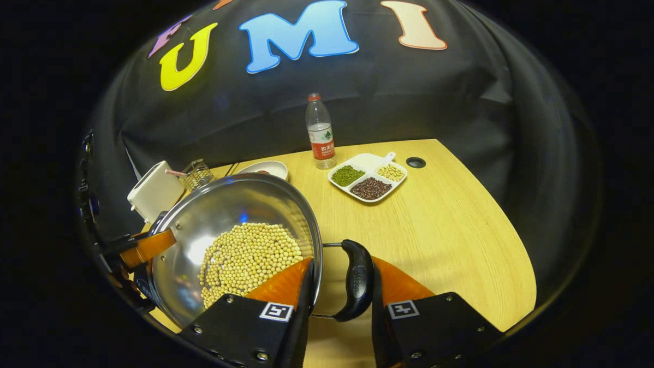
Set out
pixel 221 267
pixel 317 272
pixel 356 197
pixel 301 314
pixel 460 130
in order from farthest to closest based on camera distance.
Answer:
pixel 460 130, pixel 356 197, pixel 221 267, pixel 317 272, pixel 301 314

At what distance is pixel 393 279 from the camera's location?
8.8 cm

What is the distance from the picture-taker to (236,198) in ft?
0.75

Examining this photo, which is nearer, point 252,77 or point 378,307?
point 378,307

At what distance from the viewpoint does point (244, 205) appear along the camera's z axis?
0.23m

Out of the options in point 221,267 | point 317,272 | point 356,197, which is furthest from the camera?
point 356,197

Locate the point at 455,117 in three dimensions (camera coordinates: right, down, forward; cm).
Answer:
(42.8, -26.0, 43.2)

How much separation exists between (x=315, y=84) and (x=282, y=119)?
0.533ft

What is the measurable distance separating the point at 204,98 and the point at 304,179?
19.70 inches

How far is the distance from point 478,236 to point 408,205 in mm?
164

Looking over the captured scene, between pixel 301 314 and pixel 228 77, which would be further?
pixel 228 77

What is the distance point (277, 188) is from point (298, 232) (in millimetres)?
63

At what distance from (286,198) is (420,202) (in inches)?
10.37

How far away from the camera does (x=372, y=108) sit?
0.47m

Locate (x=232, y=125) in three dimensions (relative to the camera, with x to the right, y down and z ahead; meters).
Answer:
(-0.332, -0.232, 0.512)

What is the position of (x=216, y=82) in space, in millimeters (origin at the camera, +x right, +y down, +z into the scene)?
(-376, -385, 397)

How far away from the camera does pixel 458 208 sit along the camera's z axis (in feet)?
0.90

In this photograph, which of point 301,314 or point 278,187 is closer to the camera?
point 301,314

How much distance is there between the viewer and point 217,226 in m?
0.23

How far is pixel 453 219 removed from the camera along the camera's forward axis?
258 mm

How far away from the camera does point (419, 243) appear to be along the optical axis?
243 mm

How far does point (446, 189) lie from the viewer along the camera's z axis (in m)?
0.32

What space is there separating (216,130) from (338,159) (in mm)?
457
